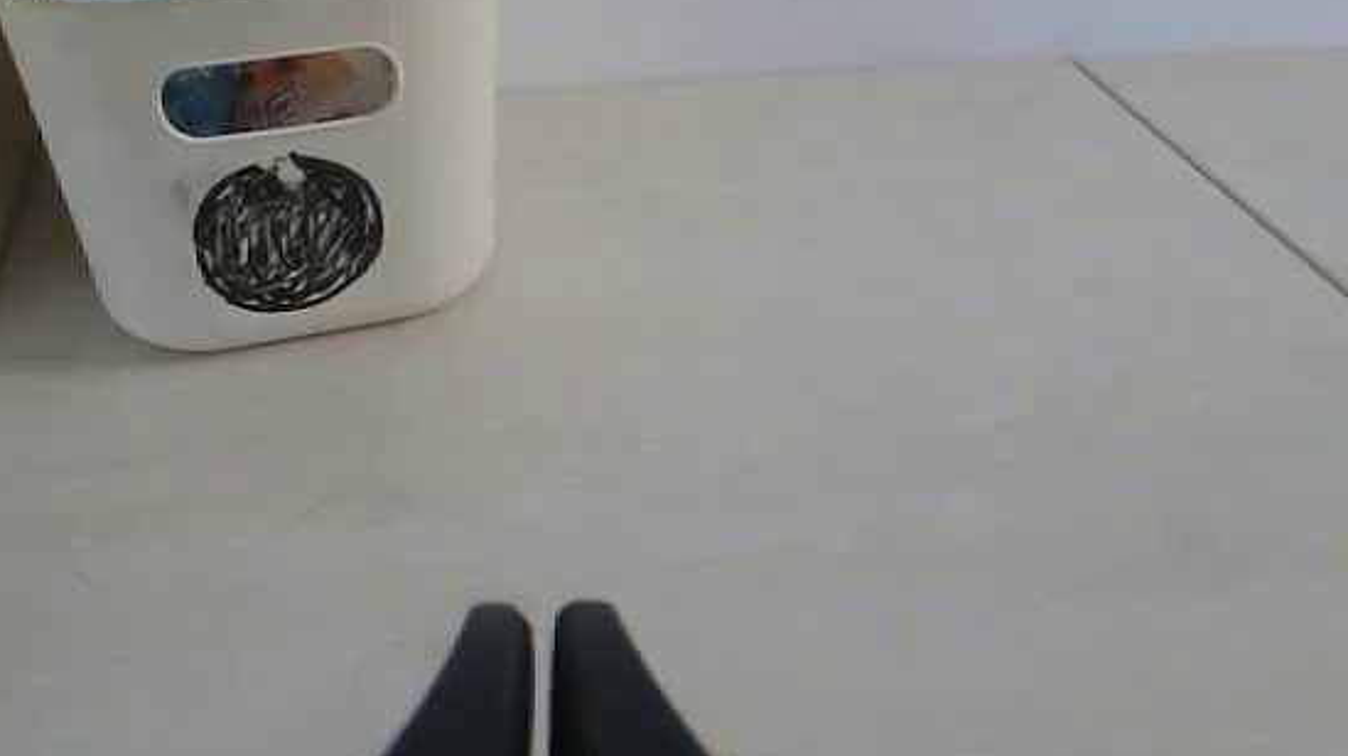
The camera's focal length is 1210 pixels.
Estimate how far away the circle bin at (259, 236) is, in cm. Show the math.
Physical size ≈ 15.6 cm
Opposite edges: (28, 88), (492, 88)
Size in the image = 492 - 28 = 464 px
Depth = focal length * physical size / size in the image = 1210 * 15.6 / 464 = 40.7 cm
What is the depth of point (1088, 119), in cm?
62.2
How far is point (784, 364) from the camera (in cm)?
45.7
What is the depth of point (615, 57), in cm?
66.1
